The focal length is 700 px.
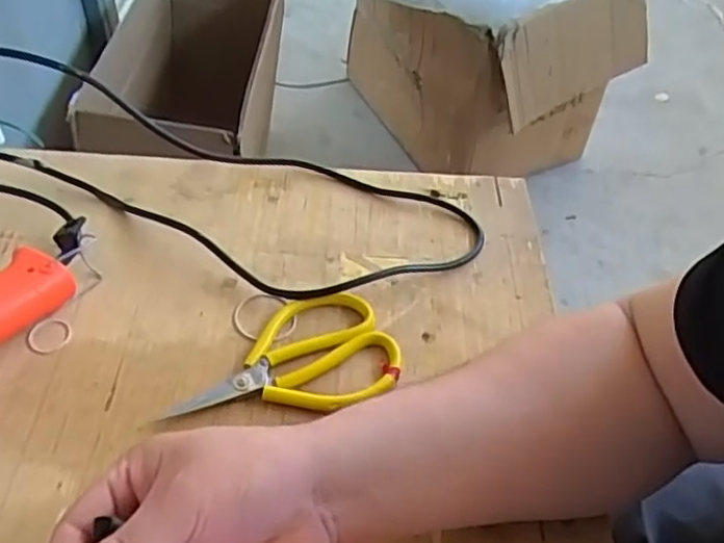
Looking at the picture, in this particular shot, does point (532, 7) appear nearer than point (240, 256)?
No

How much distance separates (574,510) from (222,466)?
0.683ft

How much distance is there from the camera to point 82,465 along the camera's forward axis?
0.425 meters

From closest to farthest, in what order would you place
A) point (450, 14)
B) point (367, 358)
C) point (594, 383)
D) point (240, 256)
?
1. point (594, 383)
2. point (367, 358)
3. point (240, 256)
4. point (450, 14)

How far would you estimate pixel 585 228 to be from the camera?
5.404ft

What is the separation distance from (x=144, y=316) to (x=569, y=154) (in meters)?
1.473

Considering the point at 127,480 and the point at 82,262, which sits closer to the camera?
the point at 127,480

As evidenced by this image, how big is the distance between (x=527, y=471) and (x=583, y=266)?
1.272 meters

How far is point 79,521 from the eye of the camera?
12.52 inches

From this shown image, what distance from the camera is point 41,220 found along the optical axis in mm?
542

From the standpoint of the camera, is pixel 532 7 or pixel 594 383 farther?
pixel 532 7

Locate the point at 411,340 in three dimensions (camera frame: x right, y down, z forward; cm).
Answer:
(3.6, 5.1, 51.0)

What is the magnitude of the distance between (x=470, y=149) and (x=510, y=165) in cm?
10.8

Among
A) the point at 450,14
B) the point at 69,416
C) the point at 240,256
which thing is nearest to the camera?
the point at 69,416

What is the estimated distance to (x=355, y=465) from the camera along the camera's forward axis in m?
0.337

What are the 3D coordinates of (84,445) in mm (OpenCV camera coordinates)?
(-173, 109, 434)

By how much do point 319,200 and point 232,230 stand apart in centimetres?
8.7

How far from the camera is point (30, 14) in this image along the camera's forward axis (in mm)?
1077

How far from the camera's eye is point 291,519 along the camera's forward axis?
1.063ft

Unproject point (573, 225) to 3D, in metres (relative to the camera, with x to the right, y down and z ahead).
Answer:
(0.497, -0.109, 1.638)

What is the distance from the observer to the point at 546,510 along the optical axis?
0.393m

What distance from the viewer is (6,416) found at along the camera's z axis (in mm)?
443

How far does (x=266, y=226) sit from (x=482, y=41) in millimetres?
938
